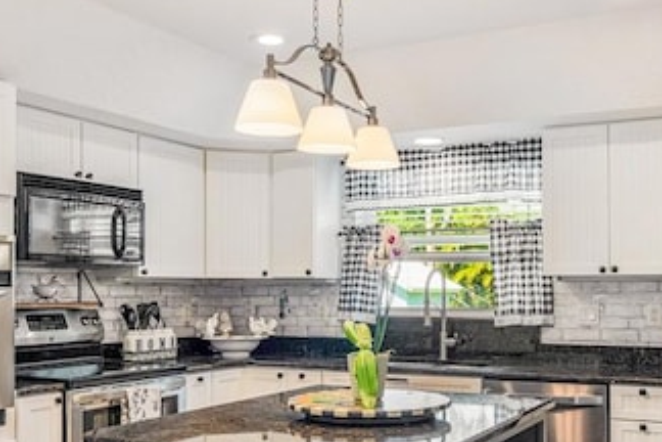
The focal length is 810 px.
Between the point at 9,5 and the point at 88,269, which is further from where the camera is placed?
the point at 88,269

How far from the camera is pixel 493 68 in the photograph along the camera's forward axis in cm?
440

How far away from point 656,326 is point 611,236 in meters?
0.59

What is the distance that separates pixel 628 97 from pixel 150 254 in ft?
9.25

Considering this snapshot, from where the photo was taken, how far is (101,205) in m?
4.42

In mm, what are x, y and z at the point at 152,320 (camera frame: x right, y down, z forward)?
(-1110, 625, 5129)

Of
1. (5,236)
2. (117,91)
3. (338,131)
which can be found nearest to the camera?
(338,131)

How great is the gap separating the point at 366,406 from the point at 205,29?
2535mm

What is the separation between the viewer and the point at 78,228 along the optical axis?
14.1 ft

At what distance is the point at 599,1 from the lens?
3829mm

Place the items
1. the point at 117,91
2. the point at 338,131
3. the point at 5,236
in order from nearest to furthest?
the point at 338,131 < the point at 5,236 < the point at 117,91

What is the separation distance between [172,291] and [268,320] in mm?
666

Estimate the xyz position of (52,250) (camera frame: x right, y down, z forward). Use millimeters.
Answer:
(-1379, 155, 4144)

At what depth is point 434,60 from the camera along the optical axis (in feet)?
14.9

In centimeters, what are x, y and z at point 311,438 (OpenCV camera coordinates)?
(-5, 62, 229)

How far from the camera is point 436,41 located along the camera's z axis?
4.48m

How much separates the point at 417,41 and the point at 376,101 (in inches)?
18.5

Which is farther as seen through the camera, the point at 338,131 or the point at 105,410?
the point at 105,410

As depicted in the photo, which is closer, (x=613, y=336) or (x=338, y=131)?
(x=338, y=131)

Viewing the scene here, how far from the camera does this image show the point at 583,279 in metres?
4.60

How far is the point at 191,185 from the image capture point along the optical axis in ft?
17.1

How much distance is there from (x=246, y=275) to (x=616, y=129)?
2.45 meters

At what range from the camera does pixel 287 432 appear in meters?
2.39
